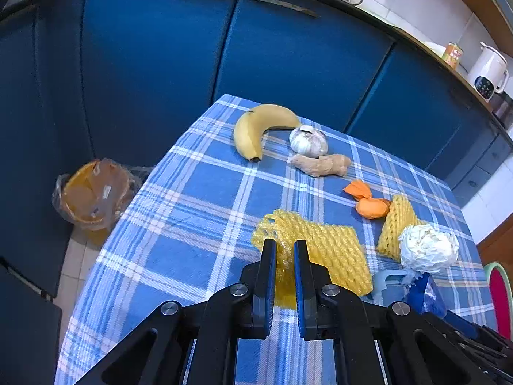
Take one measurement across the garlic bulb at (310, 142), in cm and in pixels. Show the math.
Physical span ~ 5.6 cm
Edges: (290, 134), (327, 149)
Apparent span = sqrt((327 - 290)**2 + (149 - 134)**2) = 40 px
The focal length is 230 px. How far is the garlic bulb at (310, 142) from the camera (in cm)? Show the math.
Depth = focal length * physical span / apparent span = 230 * 5.6 / 40 = 32.2 cm
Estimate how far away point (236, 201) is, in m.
0.228
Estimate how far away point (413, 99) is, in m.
0.571
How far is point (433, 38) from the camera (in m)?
0.841
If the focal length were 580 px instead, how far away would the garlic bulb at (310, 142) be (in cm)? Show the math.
Depth = focal length * physical span / apparent span = 580 * 5.6 / 40 = 81.2 cm
